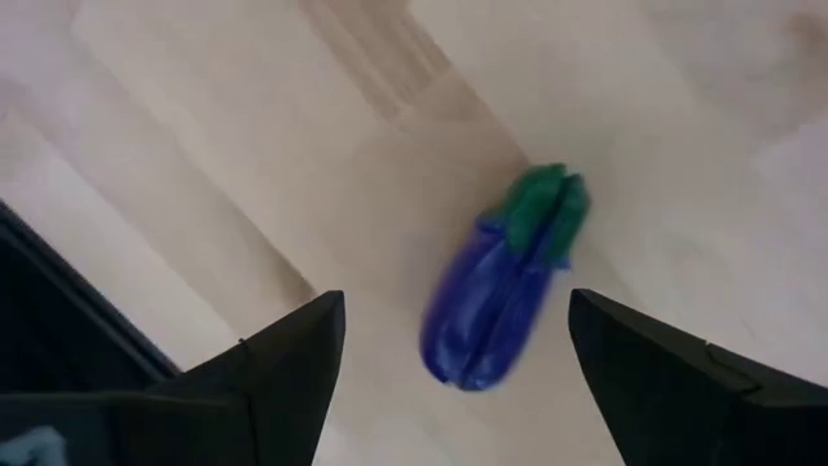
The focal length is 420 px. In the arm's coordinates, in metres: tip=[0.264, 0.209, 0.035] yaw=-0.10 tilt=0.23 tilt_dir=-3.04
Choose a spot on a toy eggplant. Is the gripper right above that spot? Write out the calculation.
Toy eggplant: at (489, 293)
Spot straight below the gripper: (462, 282)
Offset right in the image ≈ 0.007 m
Offset up in the image ≈ -0.001 m
Image right, in the arm's axes = (cos(yaw), sin(yaw)) = (cos(-0.10), sin(-0.10)) = (0.995, -0.100)
Image up, in the arm's axes = (-sin(yaw), cos(yaw)) = (0.100, 0.995)
Move = offset right * image right + offset up * image up = 0.007 * (0.995, -0.100) + (-0.001) * (0.100, 0.995) = (0.007, -0.002) m
New position = tip + move = (0.264, 0.209) + (0.007, -0.002) = (0.271, 0.207) m
Distance to move = sqrt(0.007^2 + (-0.002)^2) = 0.007 m
Lined up (within 0.02 m)? 0.007 < 0.02, so yes
